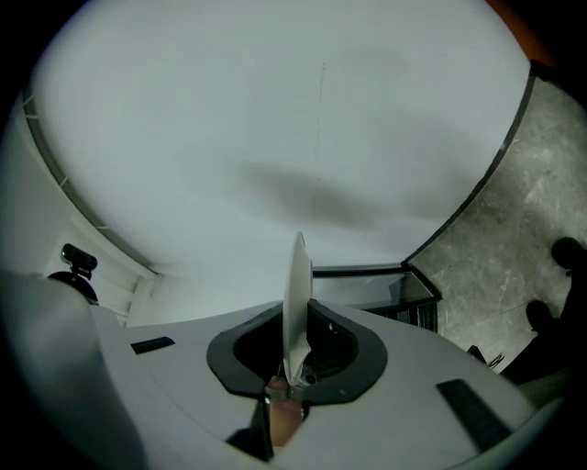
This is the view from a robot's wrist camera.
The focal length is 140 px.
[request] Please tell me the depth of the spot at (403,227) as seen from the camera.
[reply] 24.4 in
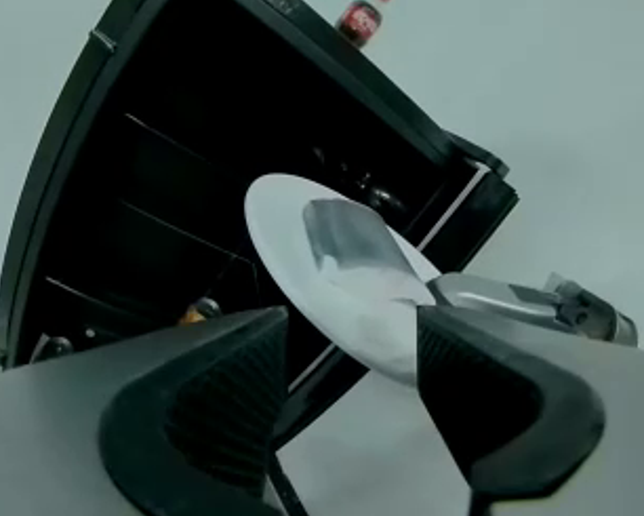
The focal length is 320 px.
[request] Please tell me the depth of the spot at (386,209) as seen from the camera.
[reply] 13.8 in
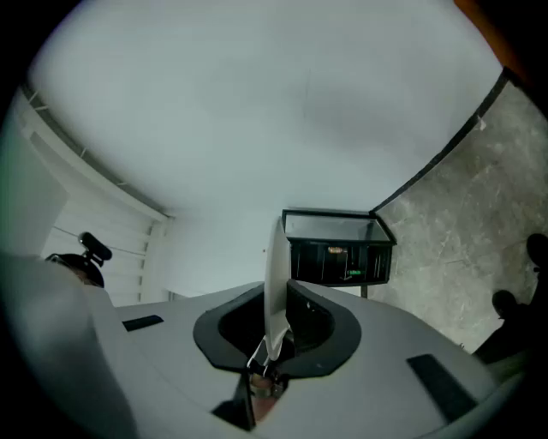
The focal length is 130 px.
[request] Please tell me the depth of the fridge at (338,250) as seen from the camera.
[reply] 41.3 in
